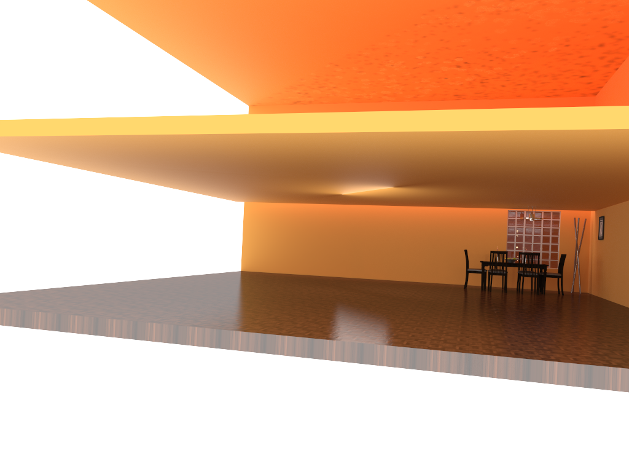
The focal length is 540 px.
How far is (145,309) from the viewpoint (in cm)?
582

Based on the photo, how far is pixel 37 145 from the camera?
19.6 feet

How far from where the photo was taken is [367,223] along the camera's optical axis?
1293cm

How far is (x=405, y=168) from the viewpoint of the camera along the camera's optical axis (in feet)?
20.9

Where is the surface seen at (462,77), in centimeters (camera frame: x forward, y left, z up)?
(1075, -293, 313)

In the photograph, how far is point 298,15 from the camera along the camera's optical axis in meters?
8.19

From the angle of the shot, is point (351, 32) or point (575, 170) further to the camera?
point (351, 32)

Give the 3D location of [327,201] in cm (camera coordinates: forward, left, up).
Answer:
(1206, -29, 75)

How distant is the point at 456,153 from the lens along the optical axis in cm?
527

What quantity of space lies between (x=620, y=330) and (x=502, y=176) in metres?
2.18

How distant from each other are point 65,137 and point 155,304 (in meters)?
2.07

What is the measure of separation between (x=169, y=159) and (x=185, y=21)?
10.6 ft

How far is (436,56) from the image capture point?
9645 mm

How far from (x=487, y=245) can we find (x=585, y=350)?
7.84 meters

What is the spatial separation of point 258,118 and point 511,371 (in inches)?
114

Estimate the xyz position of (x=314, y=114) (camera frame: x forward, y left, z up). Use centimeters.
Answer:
(457, 0, 102)

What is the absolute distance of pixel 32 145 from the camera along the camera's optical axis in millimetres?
5939

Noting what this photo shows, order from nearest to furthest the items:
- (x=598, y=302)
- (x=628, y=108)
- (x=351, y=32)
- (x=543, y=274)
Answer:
1. (x=628, y=108)
2. (x=351, y=32)
3. (x=598, y=302)
4. (x=543, y=274)

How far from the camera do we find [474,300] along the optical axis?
866 cm

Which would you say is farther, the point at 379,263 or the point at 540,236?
the point at 379,263

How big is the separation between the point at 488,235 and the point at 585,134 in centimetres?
824

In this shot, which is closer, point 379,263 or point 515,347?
point 515,347

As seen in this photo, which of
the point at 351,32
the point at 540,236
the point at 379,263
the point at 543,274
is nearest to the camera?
the point at 351,32
